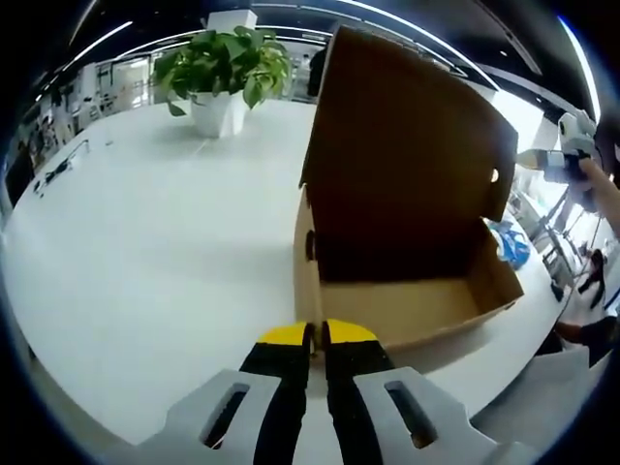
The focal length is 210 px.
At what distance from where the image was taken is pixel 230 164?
1.199 ft

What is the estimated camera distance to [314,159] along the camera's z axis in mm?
188

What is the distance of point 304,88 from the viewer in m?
2.42

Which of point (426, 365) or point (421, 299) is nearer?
point (426, 365)

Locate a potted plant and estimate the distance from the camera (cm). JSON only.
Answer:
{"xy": [222, 73], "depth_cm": 29.4}

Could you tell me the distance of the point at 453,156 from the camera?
0.641 feet

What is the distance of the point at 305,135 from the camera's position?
21.54 inches

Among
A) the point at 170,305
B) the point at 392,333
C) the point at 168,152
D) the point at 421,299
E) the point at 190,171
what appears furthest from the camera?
the point at 168,152

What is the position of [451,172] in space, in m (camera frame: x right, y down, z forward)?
(0.167, -0.072, 0.208)

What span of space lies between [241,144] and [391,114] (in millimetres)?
376

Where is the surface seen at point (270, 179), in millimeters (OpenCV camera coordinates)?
(-83, -91, 352)

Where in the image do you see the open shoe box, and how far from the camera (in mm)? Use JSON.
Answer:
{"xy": [407, 291], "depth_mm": 239}

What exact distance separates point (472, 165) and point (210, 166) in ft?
1.44

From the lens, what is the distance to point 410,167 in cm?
20.1

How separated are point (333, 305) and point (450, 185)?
20.6cm

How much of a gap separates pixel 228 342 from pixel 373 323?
152 millimetres

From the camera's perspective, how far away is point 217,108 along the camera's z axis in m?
0.38

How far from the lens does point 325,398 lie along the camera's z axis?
0.14 metres

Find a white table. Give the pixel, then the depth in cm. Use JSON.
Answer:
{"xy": [144, 252], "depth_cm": 19.4}

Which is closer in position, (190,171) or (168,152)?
(190,171)
